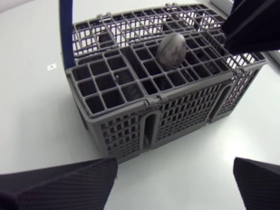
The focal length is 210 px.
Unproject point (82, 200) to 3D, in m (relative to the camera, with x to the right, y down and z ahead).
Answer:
(-0.025, 0.038, 0.074)

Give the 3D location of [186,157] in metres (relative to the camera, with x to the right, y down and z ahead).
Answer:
(0.061, 0.070, 0.265)

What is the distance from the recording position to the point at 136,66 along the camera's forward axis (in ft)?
0.664

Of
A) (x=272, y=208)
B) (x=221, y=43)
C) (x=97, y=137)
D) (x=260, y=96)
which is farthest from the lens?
(x=260, y=96)

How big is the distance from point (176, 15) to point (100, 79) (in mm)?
152

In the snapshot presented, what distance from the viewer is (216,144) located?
10.89 inches

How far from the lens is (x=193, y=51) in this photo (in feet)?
0.691

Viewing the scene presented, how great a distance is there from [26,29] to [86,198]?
506mm

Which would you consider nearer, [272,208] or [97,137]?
[272,208]

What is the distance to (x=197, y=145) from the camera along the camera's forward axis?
0.904ft

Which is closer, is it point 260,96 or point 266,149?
point 266,149

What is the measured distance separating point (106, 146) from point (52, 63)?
243 mm

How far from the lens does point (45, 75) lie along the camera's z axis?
0.346m

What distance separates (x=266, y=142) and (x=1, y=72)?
512 millimetres

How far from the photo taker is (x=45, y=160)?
0.255 metres

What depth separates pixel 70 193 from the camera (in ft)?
0.220

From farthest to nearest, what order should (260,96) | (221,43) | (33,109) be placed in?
(260,96) → (33,109) → (221,43)

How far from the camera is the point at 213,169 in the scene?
254 millimetres

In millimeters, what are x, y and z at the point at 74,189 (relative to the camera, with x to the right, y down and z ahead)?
(-25, 31, 70)

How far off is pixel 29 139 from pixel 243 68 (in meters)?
0.300

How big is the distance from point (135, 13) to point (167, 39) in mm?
101

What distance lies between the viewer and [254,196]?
0.082m

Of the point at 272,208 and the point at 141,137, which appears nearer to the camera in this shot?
the point at 272,208
